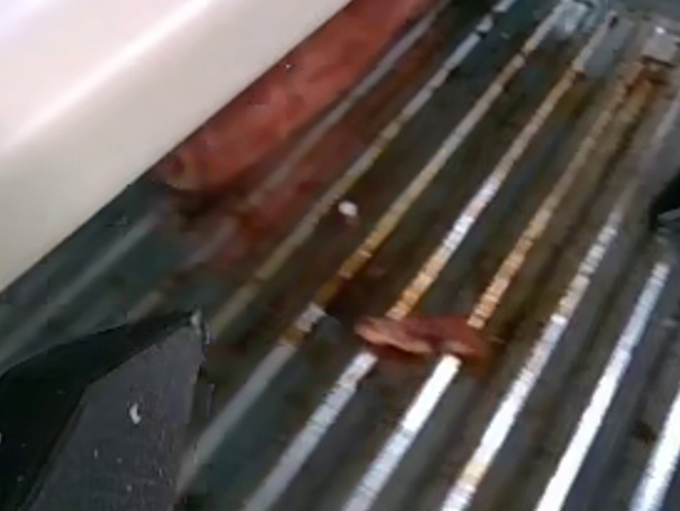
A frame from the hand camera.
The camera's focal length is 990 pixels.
What margin of depth does the spot at pixel column 330, row 492 have over the spot at pixel column 155, row 31? Tell me briefly.
Close to 80 mm.
What's the depth of the ribbed silver sausage tray located at column 472, row 462 in this frame? Tell me briefly.
The ribbed silver sausage tray located at column 472, row 462 sits about 166 mm away.
From where this photo was taken, how far away is the spot at pixel column 135, row 457? Tell me briefly.
The camera is 85 mm from the spot at pixel column 135, row 457.
Who is nearer to the camera, the spot at pixel column 26, row 459 or the spot at pixel column 307, row 410? Tell me briefly.
The spot at pixel column 26, row 459 is closer.
I'd like to know which is nearer the camera: the spot at pixel column 125, row 71 or the spot at pixel column 501, row 198. Tell me briefly.
Pretty sure it's the spot at pixel column 125, row 71.
